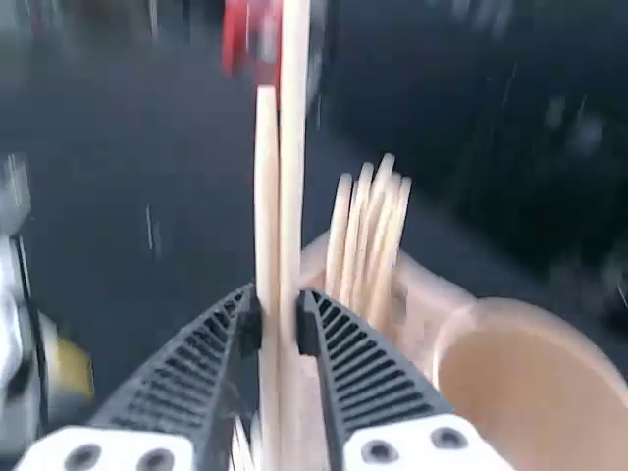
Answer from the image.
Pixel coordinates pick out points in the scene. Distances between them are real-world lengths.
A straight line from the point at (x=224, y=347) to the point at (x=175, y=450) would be 29 mm long.
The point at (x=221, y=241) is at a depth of 426 mm.
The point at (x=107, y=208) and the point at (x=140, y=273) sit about 92 mm from each other.
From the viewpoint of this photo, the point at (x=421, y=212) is 502 mm away.
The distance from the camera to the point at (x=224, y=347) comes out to 98 mm.
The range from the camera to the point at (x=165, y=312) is 360 mm.
